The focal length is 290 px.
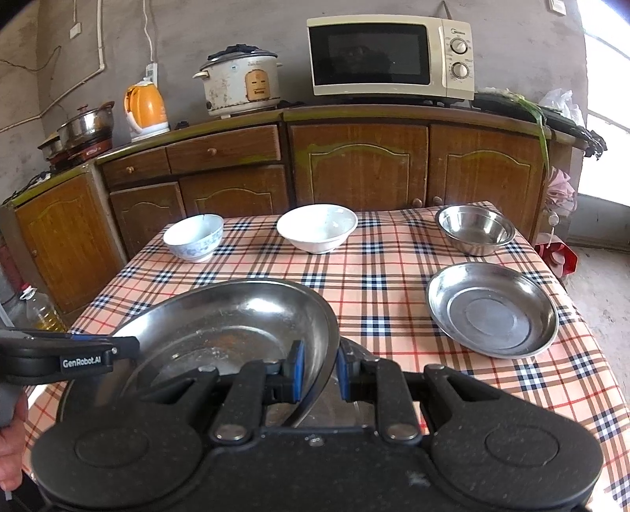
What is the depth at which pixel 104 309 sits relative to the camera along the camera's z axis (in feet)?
1.482

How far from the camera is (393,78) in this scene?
66.4 centimetres

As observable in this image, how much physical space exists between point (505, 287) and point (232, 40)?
1.383 meters

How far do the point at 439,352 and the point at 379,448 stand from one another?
0.336 meters

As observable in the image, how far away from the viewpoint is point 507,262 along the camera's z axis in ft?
1.574

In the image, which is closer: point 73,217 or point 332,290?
point 332,290

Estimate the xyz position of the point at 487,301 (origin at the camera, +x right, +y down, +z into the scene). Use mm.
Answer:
(273, 39, 411)

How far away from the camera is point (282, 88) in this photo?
1075 millimetres

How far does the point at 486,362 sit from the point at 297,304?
0.275 m

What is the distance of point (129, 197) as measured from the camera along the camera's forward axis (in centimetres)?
93.3

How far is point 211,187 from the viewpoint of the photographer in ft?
2.870

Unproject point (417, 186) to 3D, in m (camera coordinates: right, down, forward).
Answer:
(0.286, -0.252, 0.764)

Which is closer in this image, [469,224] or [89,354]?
[89,354]

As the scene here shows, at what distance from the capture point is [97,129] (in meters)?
0.915

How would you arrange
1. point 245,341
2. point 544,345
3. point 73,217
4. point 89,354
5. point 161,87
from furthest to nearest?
point 161,87 > point 73,217 > point 544,345 > point 245,341 > point 89,354

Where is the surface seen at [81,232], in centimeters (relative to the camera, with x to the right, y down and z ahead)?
(-96.9, -18.4, 92.2)

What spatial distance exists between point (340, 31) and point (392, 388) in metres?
0.890

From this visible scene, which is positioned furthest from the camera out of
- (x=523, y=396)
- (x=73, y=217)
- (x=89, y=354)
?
(x=73, y=217)

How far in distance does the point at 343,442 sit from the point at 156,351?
0.643ft

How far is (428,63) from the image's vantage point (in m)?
0.612

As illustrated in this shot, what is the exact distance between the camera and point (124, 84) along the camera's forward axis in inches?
42.81

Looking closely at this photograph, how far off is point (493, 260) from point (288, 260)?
0.402 m

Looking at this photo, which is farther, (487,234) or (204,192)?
(204,192)
